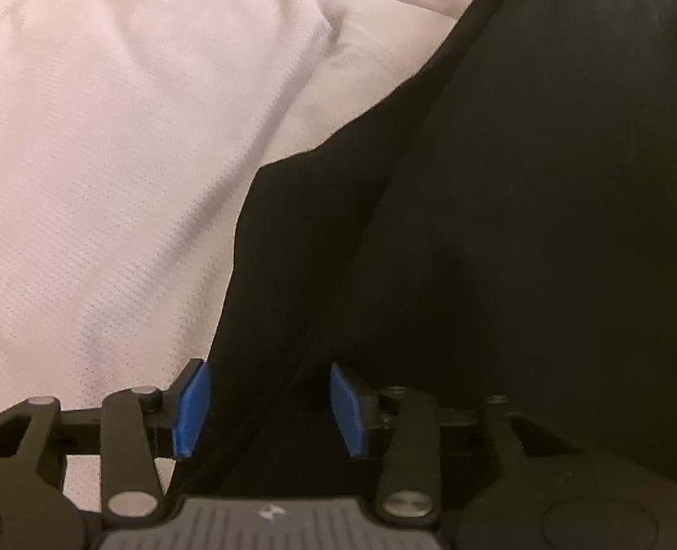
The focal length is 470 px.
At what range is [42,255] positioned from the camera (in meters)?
0.207

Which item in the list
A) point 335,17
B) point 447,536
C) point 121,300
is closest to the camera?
point 447,536

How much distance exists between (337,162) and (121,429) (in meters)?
0.131

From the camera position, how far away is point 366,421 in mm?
99

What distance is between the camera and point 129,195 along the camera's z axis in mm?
218

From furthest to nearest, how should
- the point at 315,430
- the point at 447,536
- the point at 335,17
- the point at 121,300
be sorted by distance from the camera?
the point at 335,17 → the point at 121,300 → the point at 315,430 → the point at 447,536

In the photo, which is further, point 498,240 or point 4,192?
point 4,192

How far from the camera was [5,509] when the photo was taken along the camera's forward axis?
0.157 feet

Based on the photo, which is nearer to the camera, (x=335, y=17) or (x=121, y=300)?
(x=121, y=300)

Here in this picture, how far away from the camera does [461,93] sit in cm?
17.2

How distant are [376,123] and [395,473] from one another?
14.7cm

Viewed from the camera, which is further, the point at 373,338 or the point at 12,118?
the point at 12,118

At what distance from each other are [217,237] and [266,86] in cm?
9.1

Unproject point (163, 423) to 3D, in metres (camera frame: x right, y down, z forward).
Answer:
(-0.036, 0.032, 0.090)

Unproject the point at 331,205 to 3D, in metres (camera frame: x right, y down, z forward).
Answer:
(-0.002, -0.026, 0.173)

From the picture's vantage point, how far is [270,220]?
17.3 cm

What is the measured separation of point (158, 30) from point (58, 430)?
10.27 inches

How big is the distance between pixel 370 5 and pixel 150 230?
191mm

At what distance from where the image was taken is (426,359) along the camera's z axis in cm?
15.5

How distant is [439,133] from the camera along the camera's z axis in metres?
0.170

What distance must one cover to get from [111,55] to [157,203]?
119 mm

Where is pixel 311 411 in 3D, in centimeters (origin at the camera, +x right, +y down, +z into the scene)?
(-0.8, 4.4, 14.6)

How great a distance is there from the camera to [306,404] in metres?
0.146
